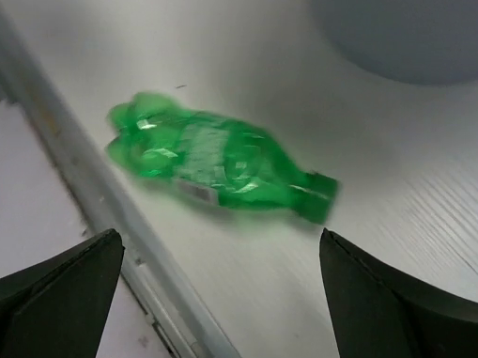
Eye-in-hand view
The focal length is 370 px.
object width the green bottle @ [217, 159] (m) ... 0.055
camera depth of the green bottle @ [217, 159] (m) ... 0.227
